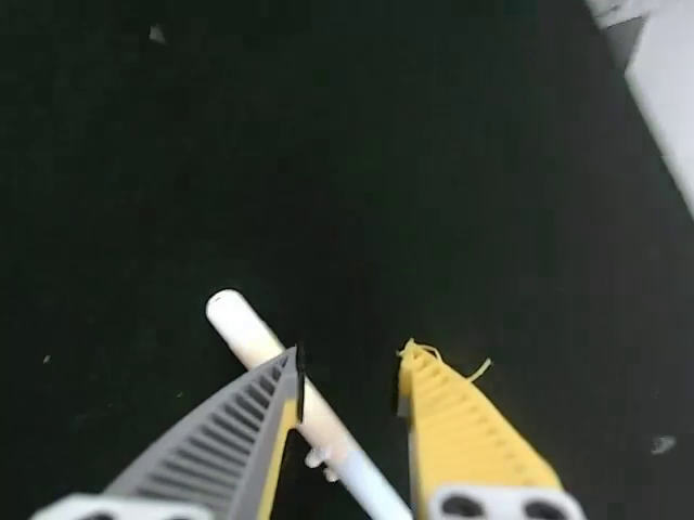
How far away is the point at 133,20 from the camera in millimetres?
174

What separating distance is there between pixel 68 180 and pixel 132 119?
31 mm

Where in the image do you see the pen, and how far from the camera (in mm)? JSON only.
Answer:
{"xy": [252, 335], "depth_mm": 170}

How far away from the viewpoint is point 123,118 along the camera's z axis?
16.9 cm

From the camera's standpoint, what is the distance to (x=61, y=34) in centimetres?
15.9

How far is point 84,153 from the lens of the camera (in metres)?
0.160

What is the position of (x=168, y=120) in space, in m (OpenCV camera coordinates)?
(-0.065, -0.052, 0.179)

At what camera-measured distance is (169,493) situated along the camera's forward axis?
79 mm

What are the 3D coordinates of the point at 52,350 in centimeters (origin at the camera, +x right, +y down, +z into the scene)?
(-8.9, 2.6, 14.8)

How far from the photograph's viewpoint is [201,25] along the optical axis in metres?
0.191

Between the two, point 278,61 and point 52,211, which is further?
point 278,61

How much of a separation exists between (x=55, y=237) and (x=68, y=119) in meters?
0.039

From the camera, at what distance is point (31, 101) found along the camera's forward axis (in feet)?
0.500

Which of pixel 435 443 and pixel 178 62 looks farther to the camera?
pixel 178 62

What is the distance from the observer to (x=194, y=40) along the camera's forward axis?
0.189m

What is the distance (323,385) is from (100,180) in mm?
113

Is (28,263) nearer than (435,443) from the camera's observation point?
No
